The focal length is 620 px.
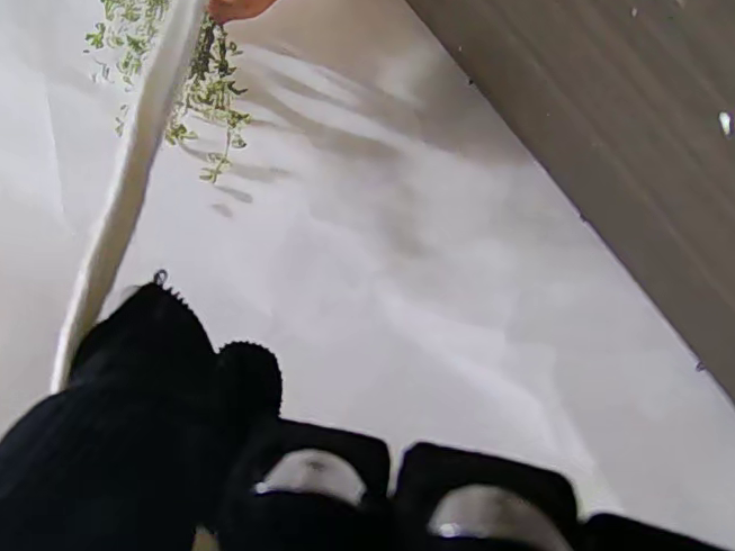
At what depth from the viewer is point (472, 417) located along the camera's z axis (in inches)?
15.95

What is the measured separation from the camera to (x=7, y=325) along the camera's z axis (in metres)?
0.438

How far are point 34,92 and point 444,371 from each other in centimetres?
38.2

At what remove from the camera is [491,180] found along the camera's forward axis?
419mm

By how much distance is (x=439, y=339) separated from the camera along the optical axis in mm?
413

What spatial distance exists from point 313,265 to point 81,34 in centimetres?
26.4

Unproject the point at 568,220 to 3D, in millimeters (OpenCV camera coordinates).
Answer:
(119, -30, 408)

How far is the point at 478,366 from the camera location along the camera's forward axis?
40.8cm

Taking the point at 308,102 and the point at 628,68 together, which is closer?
the point at 628,68

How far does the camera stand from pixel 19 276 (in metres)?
0.443

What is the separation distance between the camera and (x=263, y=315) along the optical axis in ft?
1.422

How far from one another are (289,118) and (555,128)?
184 millimetres

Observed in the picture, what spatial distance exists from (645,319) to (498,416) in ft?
0.333

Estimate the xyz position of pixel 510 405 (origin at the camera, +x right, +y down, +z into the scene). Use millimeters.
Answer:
(88, 84, 402)

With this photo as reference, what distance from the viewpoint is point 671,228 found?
11.71 inches

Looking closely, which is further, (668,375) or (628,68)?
(668,375)
